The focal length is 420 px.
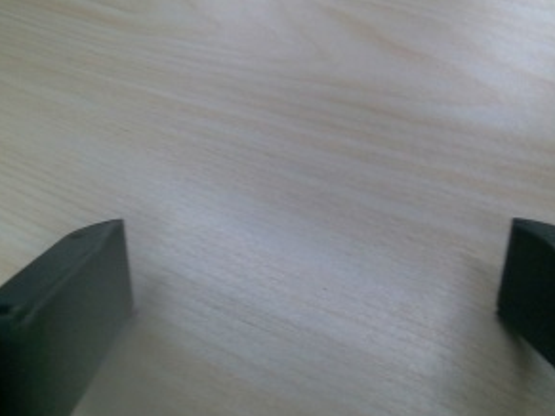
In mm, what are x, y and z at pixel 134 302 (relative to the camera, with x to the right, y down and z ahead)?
(-36, 24, 104)

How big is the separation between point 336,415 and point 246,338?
0.03 metres

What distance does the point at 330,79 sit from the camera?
0.14 metres

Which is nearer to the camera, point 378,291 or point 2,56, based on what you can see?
point 378,291

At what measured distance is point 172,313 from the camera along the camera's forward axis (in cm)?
10.3

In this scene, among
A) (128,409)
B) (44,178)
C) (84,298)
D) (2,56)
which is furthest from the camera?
(2,56)

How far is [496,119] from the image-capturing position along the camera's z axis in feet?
0.42

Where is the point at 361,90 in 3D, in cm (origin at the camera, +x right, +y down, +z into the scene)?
(2.7, -3.8, 13.4)

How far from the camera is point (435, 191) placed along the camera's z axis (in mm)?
117

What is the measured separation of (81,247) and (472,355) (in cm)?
8.8

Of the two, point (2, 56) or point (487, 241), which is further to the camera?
point (2, 56)

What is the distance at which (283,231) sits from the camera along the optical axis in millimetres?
112

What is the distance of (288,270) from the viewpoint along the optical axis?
107 mm

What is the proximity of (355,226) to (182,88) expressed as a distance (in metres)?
0.07

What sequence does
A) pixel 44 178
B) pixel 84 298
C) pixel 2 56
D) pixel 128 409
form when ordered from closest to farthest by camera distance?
pixel 84 298
pixel 128 409
pixel 44 178
pixel 2 56

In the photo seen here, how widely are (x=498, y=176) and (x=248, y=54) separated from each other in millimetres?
89

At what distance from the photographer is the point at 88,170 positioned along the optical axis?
0.403ft

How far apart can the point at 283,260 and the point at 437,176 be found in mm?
51

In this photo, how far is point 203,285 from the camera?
0.11m

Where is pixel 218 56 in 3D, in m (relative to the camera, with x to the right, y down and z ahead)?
(-0.020, -0.052, 0.143)

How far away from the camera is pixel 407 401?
0.303 ft

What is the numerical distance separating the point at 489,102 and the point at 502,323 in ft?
0.23
